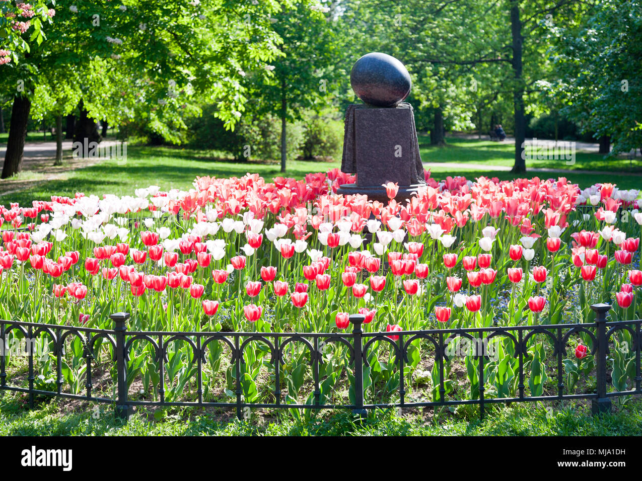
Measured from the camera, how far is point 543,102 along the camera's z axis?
63.3 ft

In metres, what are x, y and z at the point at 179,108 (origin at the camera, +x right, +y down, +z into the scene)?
(-5.01, -4.68, 23.50)

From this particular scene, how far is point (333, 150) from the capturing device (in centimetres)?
3462

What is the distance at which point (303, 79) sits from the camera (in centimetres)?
2514

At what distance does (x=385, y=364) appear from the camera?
4.54m

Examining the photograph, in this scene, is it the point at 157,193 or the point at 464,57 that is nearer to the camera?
the point at 157,193

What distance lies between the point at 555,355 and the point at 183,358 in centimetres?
263

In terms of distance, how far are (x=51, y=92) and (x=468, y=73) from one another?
1427 centimetres

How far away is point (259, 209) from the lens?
7147 millimetres

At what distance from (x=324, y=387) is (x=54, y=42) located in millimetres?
13209

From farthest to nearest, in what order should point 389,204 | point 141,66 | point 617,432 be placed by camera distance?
point 141,66, point 389,204, point 617,432

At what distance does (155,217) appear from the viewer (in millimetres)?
7428

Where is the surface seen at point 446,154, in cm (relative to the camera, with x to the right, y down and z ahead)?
(756, -515, 3979)

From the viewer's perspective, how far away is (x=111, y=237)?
5885 mm

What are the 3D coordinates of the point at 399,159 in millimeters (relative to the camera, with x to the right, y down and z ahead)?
(1035, -1078, 8793)

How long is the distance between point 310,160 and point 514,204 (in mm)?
28165

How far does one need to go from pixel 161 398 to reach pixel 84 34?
546 inches

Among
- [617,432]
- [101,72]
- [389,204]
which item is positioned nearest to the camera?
[617,432]

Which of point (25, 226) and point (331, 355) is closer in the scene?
point (331, 355)

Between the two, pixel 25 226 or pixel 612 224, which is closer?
pixel 25 226

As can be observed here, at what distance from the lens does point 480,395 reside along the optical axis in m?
4.13

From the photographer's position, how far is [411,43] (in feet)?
80.9

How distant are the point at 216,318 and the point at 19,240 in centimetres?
175
